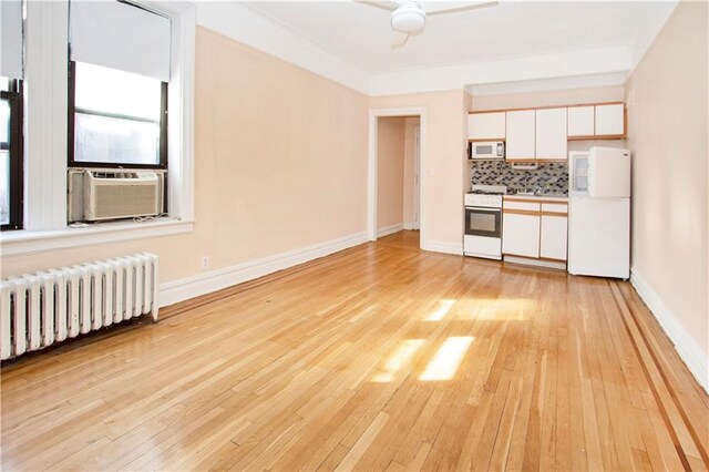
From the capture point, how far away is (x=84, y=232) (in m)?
3.03

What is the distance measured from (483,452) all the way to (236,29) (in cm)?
434

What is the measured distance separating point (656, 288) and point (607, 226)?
52.7 inches

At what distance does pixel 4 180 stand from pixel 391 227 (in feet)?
21.4

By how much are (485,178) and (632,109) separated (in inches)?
86.2

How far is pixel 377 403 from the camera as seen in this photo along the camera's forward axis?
7.24 feet

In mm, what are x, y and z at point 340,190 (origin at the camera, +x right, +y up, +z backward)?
(-219, 727, -6434)

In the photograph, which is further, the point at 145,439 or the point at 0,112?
the point at 0,112

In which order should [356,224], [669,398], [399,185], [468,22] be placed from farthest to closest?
[399,185]
[356,224]
[468,22]
[669,398]

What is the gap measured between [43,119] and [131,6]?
125 cm

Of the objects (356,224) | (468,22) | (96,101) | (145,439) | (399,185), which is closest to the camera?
(145,439)

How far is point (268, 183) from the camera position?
483 cm

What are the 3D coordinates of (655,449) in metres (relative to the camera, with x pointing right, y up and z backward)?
(1.37, -0.97, -1.85)

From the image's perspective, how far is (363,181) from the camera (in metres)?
7.13

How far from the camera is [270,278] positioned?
4.75m

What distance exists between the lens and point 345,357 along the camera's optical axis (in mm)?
2771

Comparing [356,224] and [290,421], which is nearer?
[290,421]

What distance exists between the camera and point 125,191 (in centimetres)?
339

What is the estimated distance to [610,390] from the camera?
7.80ft

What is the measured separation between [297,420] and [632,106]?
542 cm

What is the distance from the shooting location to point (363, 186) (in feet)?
23.4

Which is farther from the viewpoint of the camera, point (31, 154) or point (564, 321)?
point (564, 321)

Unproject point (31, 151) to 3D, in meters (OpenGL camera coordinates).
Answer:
(-2.22, 0.58, -2.80)
